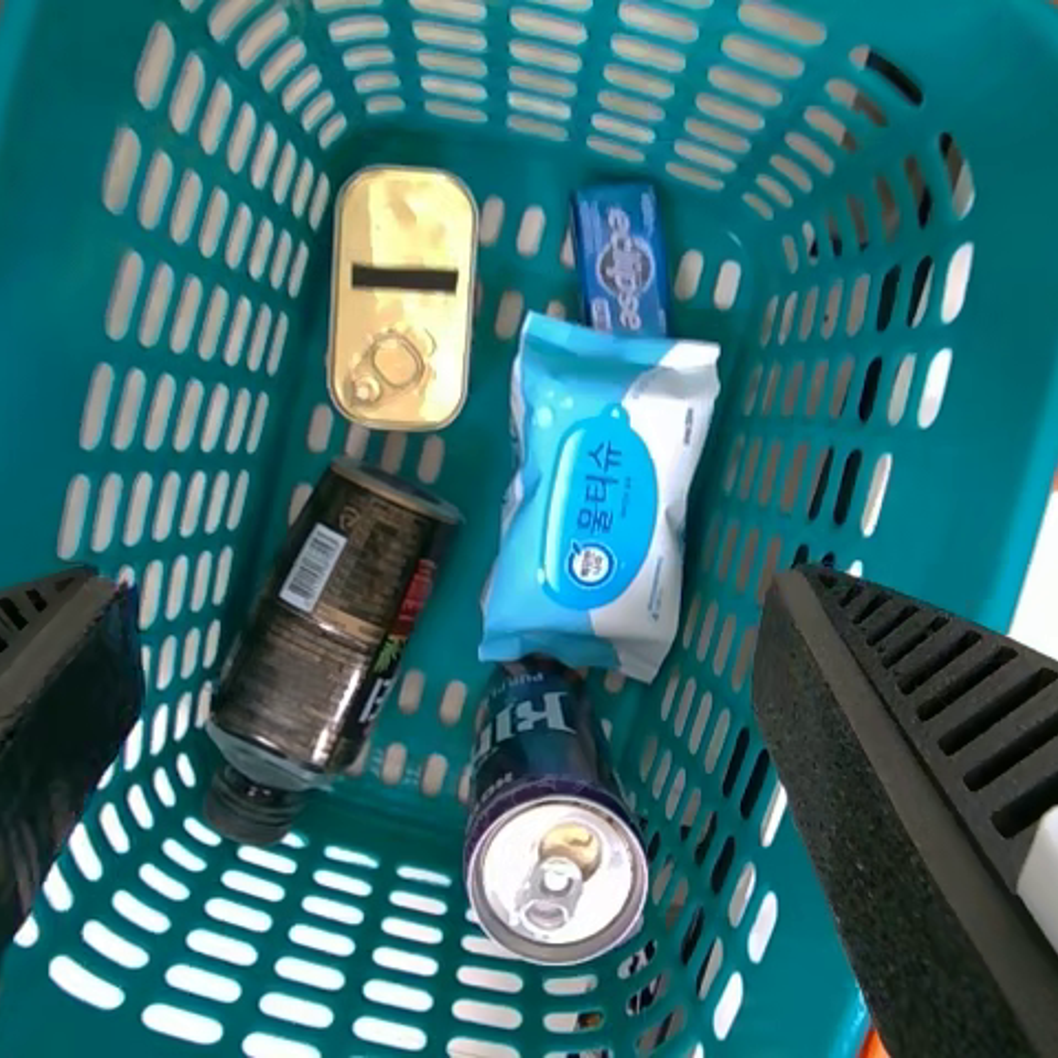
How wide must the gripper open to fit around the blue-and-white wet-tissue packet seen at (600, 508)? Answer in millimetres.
Approximately 72 mm
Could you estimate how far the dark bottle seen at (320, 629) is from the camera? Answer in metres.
Approximately 0.335 m
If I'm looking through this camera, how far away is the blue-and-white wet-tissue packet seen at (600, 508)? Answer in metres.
Approximately 0.341 m
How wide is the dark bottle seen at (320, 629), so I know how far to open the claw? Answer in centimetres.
Approximately 6.1 cm
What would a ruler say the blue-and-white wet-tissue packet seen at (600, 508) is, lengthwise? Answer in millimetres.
Approximately 144 mm
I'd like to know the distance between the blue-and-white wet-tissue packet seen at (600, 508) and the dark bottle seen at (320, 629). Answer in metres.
Approximately 0.119 m
